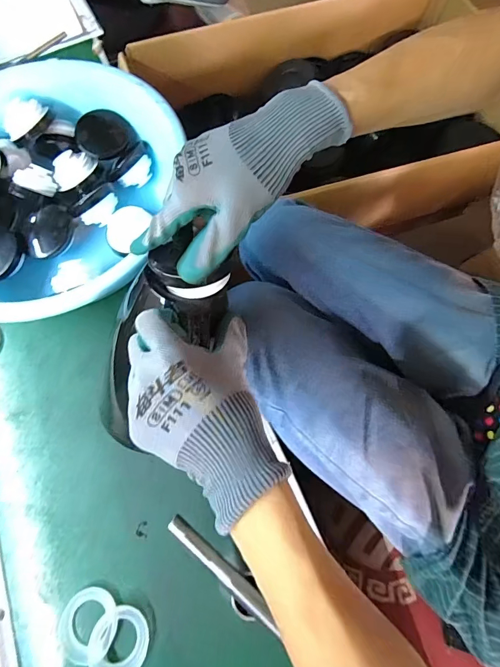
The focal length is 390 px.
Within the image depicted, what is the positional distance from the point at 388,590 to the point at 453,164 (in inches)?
24.02

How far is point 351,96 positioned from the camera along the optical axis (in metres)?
0.26

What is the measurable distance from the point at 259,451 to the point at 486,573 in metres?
0.30

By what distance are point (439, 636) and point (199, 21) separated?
1.35 metres

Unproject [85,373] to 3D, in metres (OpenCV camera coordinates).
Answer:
(-0.219, 0.040, 0.521)

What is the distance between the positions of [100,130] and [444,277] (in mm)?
559

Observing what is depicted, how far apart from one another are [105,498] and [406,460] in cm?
33.3

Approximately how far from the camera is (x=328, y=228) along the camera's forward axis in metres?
0.44

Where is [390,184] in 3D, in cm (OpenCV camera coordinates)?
(22.7, -25.5, 61.5)

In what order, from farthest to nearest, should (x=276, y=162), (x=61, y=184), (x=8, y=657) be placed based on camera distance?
(x=61, y=184) → (x=8, y=657) → (x=276, y=162)

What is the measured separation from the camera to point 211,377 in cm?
29.4

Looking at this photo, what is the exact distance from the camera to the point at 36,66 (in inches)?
18.66

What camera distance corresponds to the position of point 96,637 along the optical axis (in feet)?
1.53

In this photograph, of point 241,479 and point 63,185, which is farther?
point 63,185

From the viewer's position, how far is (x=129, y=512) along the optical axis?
1.625 feet

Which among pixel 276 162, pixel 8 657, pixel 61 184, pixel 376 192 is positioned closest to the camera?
pixel 276 162

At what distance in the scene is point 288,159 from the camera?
0.876 feet

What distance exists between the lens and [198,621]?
0.49 m

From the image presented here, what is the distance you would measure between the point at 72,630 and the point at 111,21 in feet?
4.14

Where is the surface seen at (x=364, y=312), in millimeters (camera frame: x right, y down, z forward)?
(128, -35, 462)

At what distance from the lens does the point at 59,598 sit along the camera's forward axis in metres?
0.48

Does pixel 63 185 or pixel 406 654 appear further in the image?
pixel 63 185
